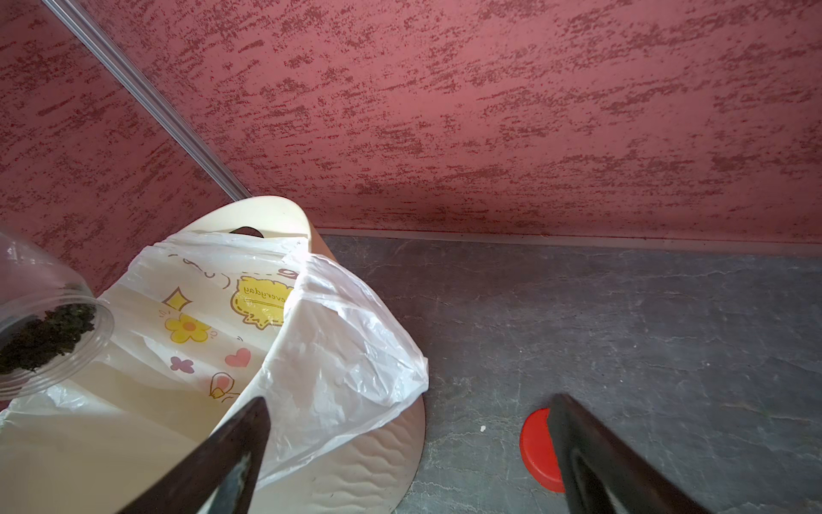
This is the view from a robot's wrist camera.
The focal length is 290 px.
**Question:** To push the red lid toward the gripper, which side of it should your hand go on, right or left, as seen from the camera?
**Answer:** right

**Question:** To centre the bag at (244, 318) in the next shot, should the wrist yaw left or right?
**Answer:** left

